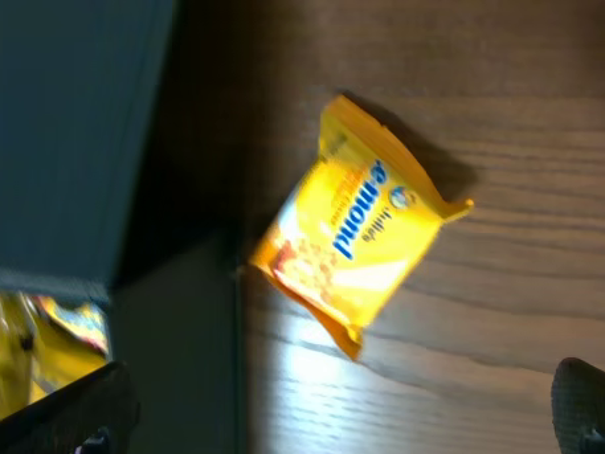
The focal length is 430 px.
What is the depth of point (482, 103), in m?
0.154
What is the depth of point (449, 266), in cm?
17.3
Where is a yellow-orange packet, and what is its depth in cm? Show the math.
Pixel: (346, 242)
Opposite edges: (291, 297), (405, 149)
Apparent span = sqrt((405 - 291)^2 + (297 - 149)^2) = 187 px
Physical span: about 6.9 cm
Distance from the camera = focal length * physical span / apparent span = 430 * 6.9 / 187 = 15.9 cm
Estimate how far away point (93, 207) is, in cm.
10.9
